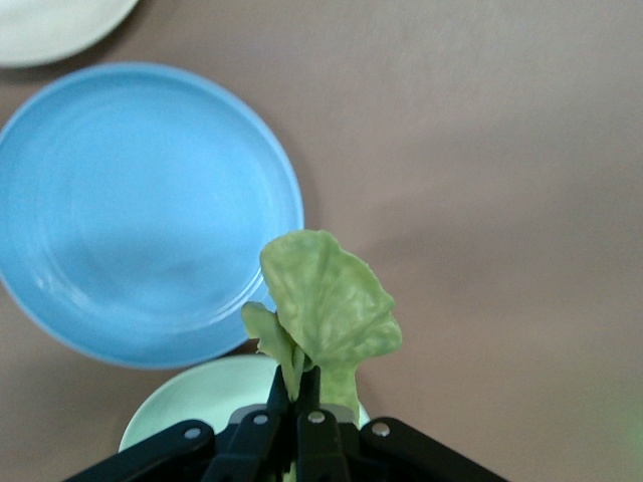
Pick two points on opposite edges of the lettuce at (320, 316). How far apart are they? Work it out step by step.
Real size ~ 5.6 cm
Edge pixels: (285, 383), (354, 255)
Apparent size = sqrt((354 - 285)**2 + (383 - 255)**2) = 145 px
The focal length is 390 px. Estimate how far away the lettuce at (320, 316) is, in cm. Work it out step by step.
Distance = focal length * real size / apparent size = 390 * 5.6 / 145 = 15.1 cm
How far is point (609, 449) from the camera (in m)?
0.364
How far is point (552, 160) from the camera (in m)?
0.292
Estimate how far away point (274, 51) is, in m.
0.255
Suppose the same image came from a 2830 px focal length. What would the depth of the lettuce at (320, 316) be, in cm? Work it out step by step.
Distance = focal length * real size / apparent size = 2830 * 5.6 / 145 = 109.3 cm
